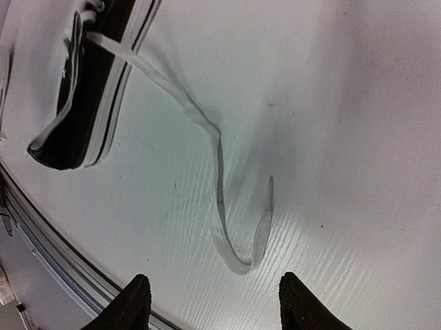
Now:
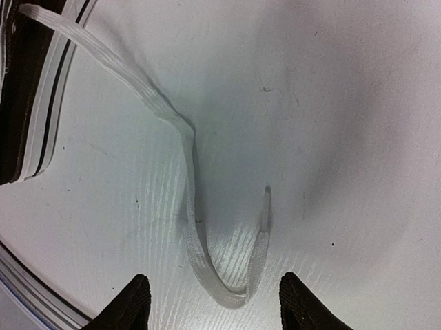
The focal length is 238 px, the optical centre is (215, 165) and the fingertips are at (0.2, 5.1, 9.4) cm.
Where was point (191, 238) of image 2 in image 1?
[214, 215]
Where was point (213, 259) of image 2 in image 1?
[229, 232]
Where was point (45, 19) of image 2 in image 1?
[107, 45]
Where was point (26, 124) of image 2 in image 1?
[92, 124]
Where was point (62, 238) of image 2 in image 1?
[110, 217]
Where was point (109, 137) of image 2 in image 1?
[157, 137]
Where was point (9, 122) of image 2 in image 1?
[78, 121]
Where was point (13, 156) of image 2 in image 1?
[79, 147]
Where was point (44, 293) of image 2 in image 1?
[85, 267]
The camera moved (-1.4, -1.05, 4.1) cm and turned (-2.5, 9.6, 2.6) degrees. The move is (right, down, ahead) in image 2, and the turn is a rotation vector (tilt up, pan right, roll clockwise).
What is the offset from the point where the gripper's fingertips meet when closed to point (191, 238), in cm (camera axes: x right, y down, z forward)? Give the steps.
In image 1: (214, 215)
Lens distortion: small
With the camera's turn undone = (214, 215) rotated by (2.5, -9.6, -2.6) degrees = (176, 206)
Shift in y = 206 - 238 = -32 px
Pixels from centre = 206 - 165 = 41 px
Depth = (focal length × move down - pixels from centre × move ahead) / shift = (238 × (-1.05) - 41 × 4.1) / (-32) = (-249.9 - 168.1) / (-32) = -418 / (-32) = 13.1 cm
Right of the camera ≈ -1.4 cm
Down from the camera ≈ 4.2 cm
Offset = (right, down, depth) - fingertips = (-1.4, 4.2, 13.1) - (0.2, 5.1, 9.4) = (-1.6, -0.9, 3.7) cm
Between the fingers? no
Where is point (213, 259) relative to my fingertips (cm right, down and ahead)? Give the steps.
In image 1: (229, 232)
Lens distortion: small
With the camera's turn undone = (229, 232) rotated by (2.5, -9.6, -2.6) degrees = (192, 221)
Shift in y = 221 - 259 = -38 px
Pixels from centre = 221 - 165 = 56 px
Depth = (focal length × move down - pixels from centre × move ahead) / shift = (238 × (-1.05) - 56 × 4.1) / (-38) = (-249.9 - 229.6) / (-38) = -479.5 / (-38) = 12.6 cm
Right of the camera ≈ -0.1 cm
Down from the camera ≈ 5.3 cm
Offset = (right, down, depth) - fingertips = (-0.1, 5.3, 12.6) - (0.2, 5.1, 9.4) = (-0.3, 0.2, 3.2) cm
Between the fingers? no
